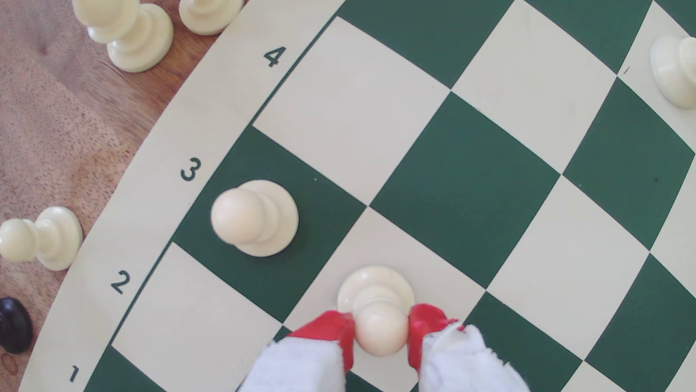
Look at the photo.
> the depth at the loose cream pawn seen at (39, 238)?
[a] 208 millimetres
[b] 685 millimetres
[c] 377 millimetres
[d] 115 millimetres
[d] 115 millimetres
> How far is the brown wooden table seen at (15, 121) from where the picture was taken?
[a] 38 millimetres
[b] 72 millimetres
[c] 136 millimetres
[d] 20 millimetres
[c] 136 millimetres
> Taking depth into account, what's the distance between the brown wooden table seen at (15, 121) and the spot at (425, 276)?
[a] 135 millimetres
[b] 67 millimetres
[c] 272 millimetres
[a] 135 millimetres
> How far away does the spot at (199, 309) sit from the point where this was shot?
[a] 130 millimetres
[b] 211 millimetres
[a] 130 millimetres
